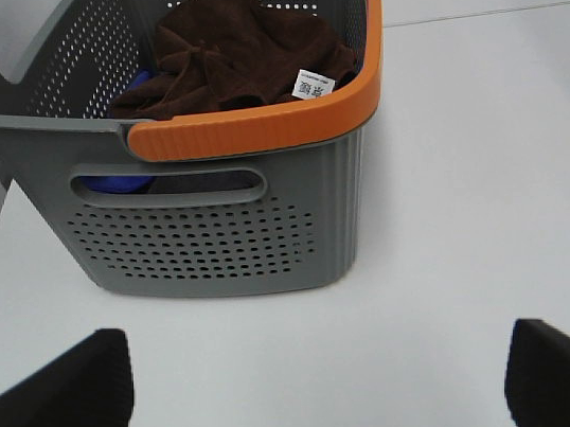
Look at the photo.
Is the white label at [315, 85] aligned with the gripper to within 11 mm, going by the line the gripper points along?
no
In image coordinates, must the white label at [315, 85] move up or down to reach the orange-rimmed grey basket at [207, 242]?
down
To get to the white label at [315, 85], must the orange-rimmed grey basket at [207, 242] move right or left in the picture?
right
